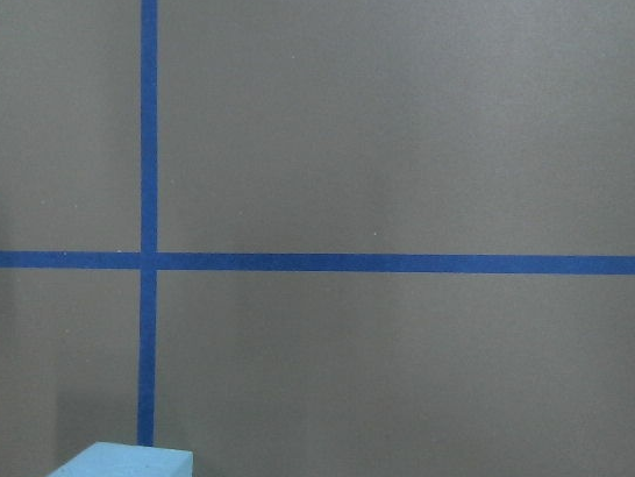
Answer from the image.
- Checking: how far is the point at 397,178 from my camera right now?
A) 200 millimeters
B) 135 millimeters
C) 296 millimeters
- C) 296 millimeters
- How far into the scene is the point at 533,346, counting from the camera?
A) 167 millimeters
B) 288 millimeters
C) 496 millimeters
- B) 288 millimeters
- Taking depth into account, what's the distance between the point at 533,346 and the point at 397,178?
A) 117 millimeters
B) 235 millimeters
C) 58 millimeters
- A) 117 millimeters
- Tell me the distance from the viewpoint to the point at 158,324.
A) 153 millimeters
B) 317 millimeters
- B) 317 millimeters
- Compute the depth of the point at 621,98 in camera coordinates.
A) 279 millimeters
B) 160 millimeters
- A) 279 millimeters
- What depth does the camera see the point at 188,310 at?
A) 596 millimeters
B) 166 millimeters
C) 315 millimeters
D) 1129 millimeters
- C) 315 millimeters
